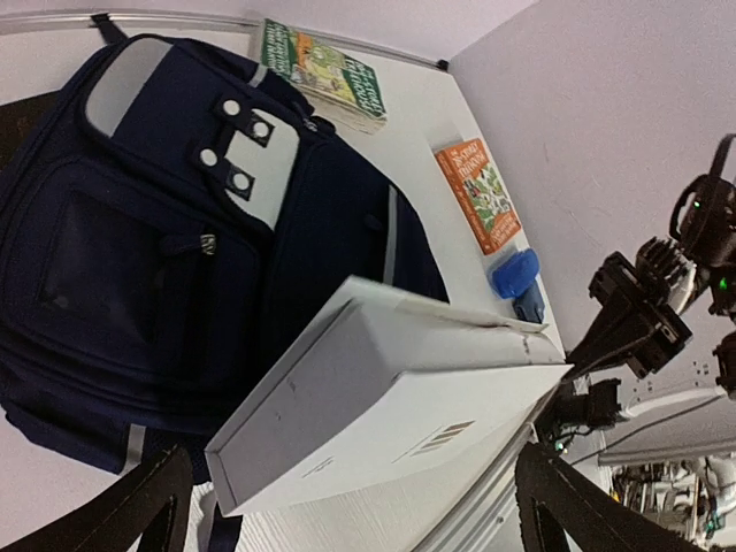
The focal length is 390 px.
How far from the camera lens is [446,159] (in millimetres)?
639

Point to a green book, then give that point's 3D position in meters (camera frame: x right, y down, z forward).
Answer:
(323, 69), at (-0.048, -0.277, 0.495)

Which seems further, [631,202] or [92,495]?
[631,202]

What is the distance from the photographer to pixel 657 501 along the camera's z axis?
7.693ft

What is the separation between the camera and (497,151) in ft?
2.742

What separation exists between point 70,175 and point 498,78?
0.856 meters

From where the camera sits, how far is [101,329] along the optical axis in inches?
7.77

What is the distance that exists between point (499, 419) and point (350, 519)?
21.2cm

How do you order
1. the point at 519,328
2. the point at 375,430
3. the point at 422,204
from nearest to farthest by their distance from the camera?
the point at 375,430 < the point at 519,328 < the point at 422,204

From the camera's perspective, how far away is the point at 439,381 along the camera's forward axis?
144 millimetres

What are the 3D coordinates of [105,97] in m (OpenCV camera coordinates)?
(-0.180, -0.122, 0.220)

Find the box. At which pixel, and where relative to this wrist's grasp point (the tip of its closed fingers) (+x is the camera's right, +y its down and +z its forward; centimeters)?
[380, 403], offset (0.7, -0.5, 3.7)

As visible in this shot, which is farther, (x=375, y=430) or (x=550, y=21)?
(x=550, y=21)

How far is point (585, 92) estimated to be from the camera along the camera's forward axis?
0.653 meters

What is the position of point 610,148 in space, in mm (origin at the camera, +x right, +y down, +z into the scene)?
(506, -241, 651)

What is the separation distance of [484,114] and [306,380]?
33.47 inches

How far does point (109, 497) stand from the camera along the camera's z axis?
0.060 meters

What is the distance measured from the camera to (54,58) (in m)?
0.281

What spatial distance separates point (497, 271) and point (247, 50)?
52.6cm
